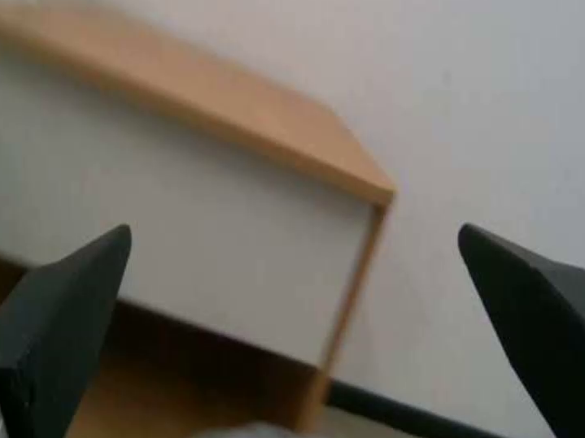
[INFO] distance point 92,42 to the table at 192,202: 5.7 in.
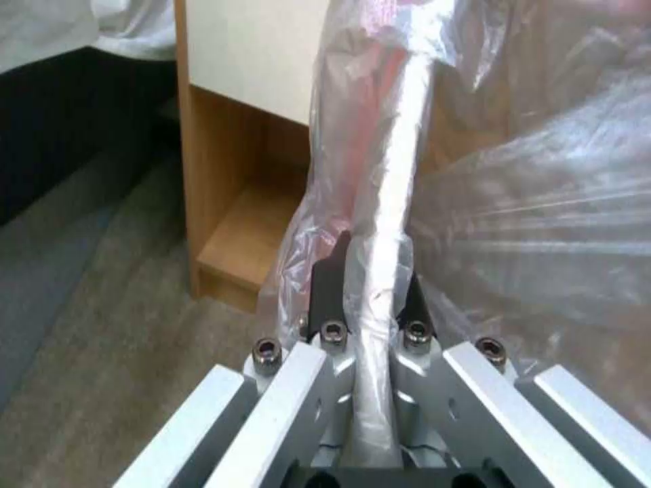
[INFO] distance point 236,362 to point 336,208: 16.3 in.
